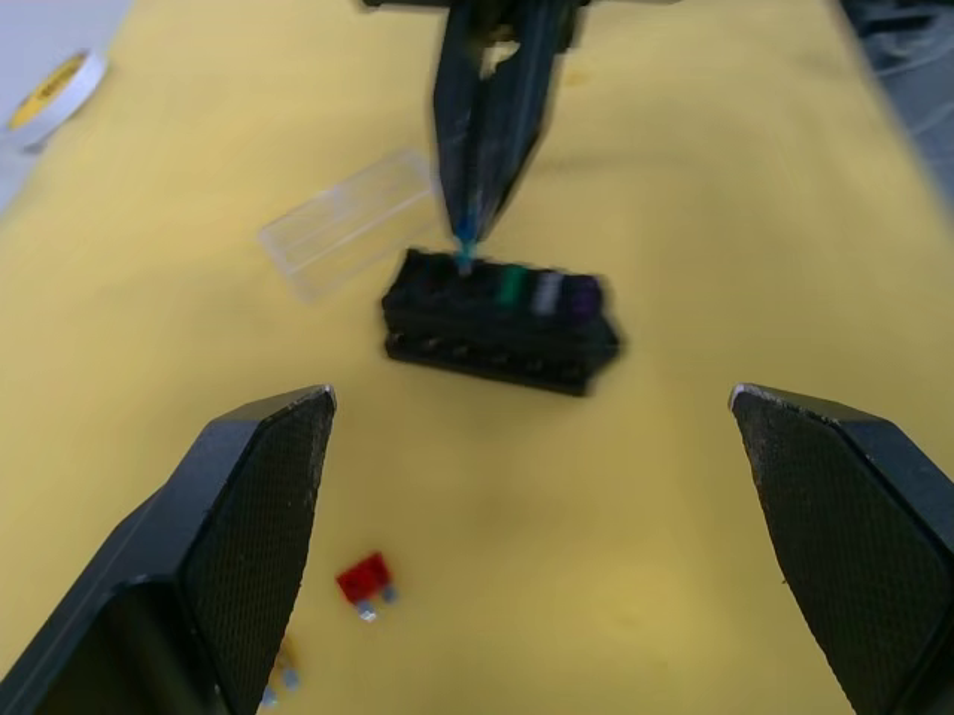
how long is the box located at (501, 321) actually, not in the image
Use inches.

4.0 in

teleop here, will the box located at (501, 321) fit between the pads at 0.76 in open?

no

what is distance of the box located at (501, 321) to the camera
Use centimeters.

22.5 cm

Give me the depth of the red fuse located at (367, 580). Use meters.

0.214 m

